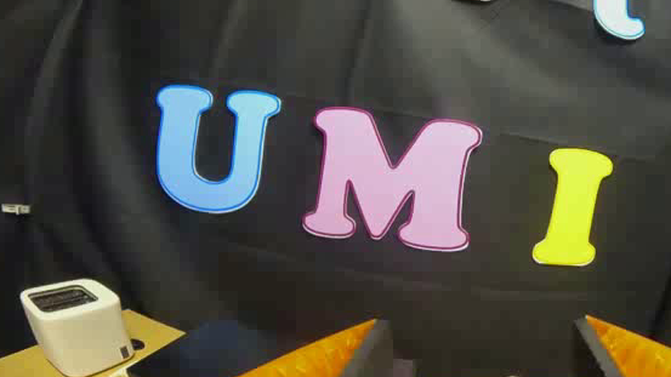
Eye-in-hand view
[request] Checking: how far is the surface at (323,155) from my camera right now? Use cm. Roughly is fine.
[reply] Estimated at 86 centimeters.
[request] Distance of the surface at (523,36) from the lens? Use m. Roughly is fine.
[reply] Somewhere near 0.78 meters.
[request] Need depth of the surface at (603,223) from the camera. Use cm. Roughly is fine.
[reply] Looks like 76 centimeters.
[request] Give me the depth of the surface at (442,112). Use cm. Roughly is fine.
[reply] 81 centimeters from the camera.
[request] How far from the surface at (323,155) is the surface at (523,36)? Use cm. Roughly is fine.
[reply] Close to 55 centimeters.
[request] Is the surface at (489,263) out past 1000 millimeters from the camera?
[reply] No
